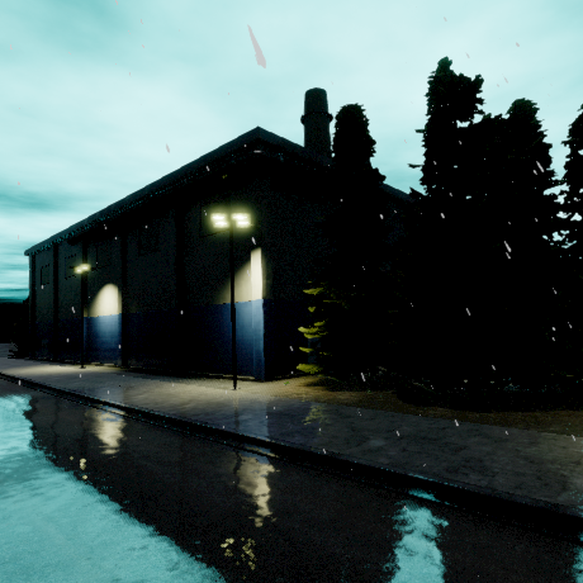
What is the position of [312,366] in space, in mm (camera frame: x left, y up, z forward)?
(-1251, -4493, 23490)

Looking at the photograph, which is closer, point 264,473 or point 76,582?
point 76,582

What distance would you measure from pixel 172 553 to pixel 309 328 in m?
17.1

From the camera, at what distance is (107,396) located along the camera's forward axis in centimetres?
2120

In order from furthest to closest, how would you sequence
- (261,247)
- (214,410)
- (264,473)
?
(261,247) → (214,410) → (264,473)

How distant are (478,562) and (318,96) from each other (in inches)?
1748

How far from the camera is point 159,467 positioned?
10.6 meters

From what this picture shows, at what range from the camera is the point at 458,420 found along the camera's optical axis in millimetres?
13795

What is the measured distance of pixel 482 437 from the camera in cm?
1108

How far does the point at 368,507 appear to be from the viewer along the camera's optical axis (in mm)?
7708

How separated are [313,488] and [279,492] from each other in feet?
2.48

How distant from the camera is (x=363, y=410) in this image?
15.4m

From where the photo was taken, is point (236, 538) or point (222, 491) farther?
point (222, 491)

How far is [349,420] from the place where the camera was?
1382 centimetres

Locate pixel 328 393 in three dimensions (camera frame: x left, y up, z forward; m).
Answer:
(-1.91, -5.23, 20.24)

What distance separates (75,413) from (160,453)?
863 centimetres

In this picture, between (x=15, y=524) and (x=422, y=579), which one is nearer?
(x=422, y=579)

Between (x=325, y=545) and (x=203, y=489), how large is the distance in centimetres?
357

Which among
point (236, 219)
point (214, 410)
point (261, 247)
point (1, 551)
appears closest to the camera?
point (1, 551)

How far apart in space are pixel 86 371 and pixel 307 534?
32937 millimetres

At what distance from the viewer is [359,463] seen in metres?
9.42

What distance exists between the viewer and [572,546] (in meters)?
6.04

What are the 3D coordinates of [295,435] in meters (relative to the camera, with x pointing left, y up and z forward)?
(-0.15, -4.42, 12.16)
